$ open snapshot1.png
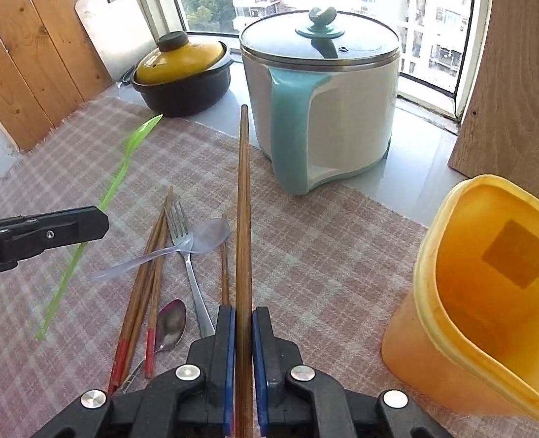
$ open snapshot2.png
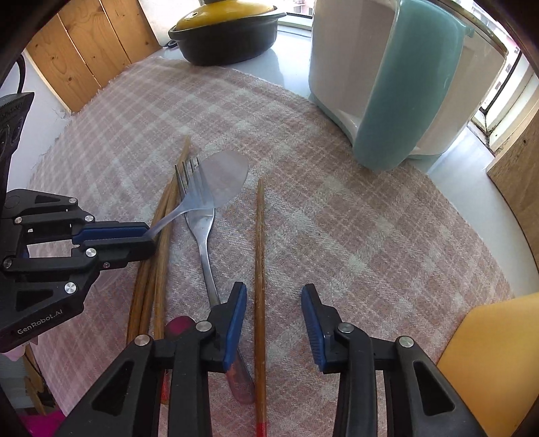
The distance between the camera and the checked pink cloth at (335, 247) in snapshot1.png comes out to 0.290m.
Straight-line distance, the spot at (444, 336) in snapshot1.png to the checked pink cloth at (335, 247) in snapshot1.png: 0.185m.
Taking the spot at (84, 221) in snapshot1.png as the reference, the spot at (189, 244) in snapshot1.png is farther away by 0.156m.
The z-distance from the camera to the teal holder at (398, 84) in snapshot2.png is 0.058m.
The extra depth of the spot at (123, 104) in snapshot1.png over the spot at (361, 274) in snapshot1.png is 0.239m.
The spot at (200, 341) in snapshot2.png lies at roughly 0.069m from the camera.
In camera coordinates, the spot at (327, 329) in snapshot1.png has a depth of 0.246m.
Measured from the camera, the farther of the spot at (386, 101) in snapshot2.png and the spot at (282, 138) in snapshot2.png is the spot at (282, 138) in snapshot2.png.
